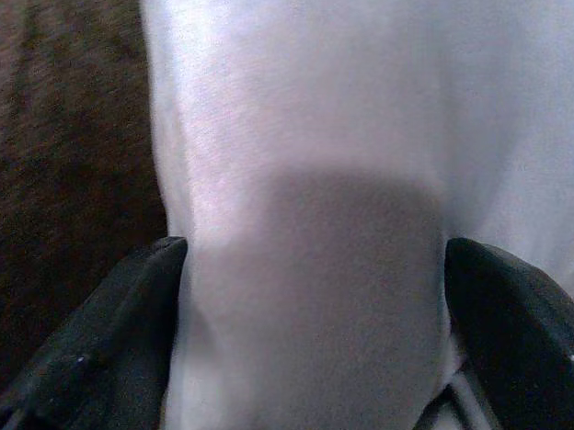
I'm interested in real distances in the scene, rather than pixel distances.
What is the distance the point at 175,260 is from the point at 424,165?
62 millimetres

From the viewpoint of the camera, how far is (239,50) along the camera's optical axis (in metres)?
0.09

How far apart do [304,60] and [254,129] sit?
0.02m

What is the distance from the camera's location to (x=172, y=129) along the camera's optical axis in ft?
0.30

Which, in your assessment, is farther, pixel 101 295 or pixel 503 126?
pixel 503 126

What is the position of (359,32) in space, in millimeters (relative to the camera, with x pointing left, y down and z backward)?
(-17, -43, -88)

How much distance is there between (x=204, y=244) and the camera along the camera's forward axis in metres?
0.09

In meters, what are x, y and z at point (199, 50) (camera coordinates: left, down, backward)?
(0.021, -0.039, -0.088)

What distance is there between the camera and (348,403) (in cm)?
8.2

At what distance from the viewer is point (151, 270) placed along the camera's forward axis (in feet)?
0.25

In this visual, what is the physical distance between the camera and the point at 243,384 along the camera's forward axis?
81mm

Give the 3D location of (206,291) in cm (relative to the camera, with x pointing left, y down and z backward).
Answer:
(1.8, 1.7, -8.5)

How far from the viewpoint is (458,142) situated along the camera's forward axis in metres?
0.10

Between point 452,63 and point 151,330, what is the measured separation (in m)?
0.10

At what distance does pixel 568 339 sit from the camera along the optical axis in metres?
0.06

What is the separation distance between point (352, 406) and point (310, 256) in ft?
0.11

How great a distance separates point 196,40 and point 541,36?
95 millimetres

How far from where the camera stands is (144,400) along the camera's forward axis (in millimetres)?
74

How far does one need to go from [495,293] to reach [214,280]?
2.37 inches

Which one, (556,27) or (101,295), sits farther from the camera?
(556,27)
